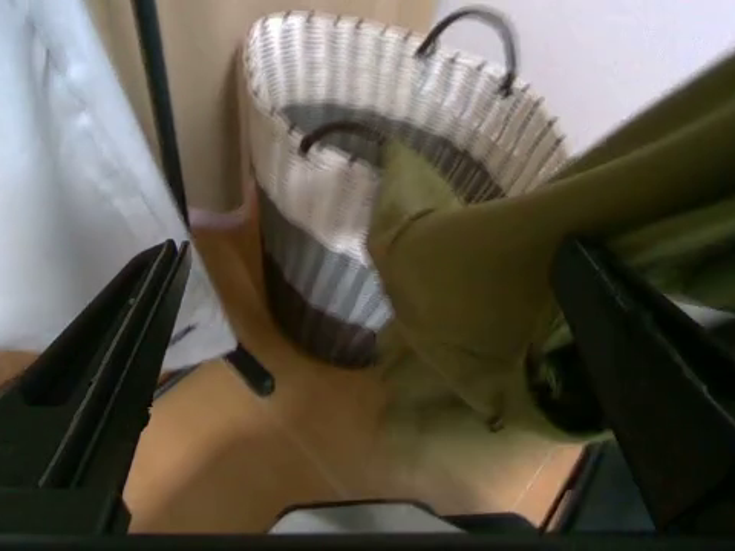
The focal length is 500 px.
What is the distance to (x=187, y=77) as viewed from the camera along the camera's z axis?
742 mm

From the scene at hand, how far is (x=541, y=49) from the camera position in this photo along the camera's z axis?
3.342 ft

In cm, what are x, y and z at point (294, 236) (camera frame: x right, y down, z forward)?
(-10.5, -5.7, 71.2)

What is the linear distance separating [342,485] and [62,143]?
0.68m

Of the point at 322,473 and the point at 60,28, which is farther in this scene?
the point at 322,473

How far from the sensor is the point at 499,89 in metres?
0.75

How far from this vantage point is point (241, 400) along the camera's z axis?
856mm

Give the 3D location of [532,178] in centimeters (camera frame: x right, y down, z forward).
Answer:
(22.9, -13.7, 71.7)

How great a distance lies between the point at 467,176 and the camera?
33.97 inches

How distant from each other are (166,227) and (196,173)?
51.1cm

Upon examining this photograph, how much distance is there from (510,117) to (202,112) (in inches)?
19.16

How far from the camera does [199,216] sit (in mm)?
988

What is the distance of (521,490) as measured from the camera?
0.82m

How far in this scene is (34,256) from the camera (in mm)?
383

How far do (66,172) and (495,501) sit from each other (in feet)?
2.57

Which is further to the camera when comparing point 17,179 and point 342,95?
point 342,95

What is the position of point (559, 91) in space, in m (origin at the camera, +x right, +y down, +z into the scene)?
(0.385, -0.372, 1.029)

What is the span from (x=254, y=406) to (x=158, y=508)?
0.702 feet

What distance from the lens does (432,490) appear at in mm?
844

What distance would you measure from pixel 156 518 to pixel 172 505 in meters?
0.03

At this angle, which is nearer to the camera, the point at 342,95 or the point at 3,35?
the point at 3,35
